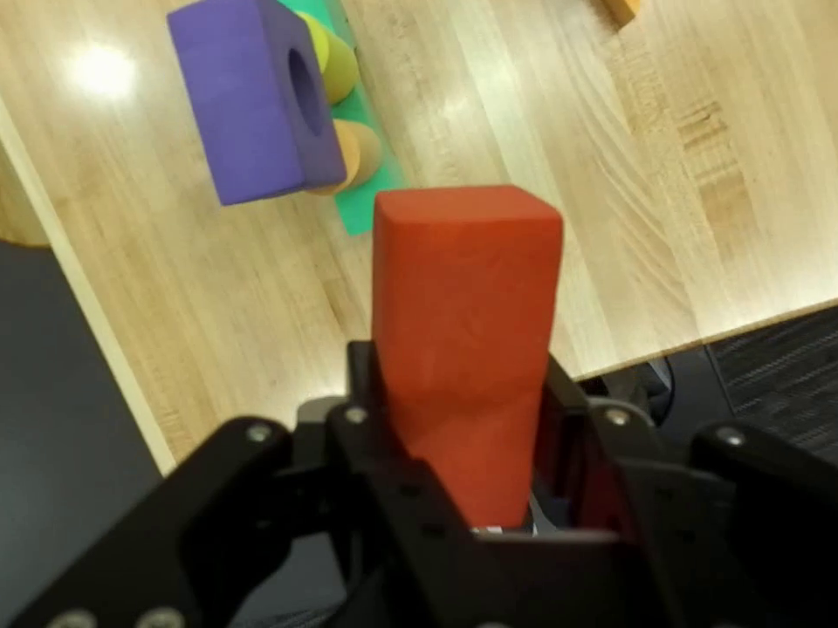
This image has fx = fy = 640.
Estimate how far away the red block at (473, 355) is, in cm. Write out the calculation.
Physical span: about 3.6 cm
Edge pixels: (378, 355), (547, 356)
Span in pixels = sqrt((547 - 378)^2 + (356 - 355)^2) = 169 px
Distance = focal length * physical span / span in pixels = 640 * 3.6 / 169 = 13.6 cm
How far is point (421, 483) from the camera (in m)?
0.097
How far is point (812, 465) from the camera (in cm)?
10.9
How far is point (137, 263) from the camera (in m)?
0.524
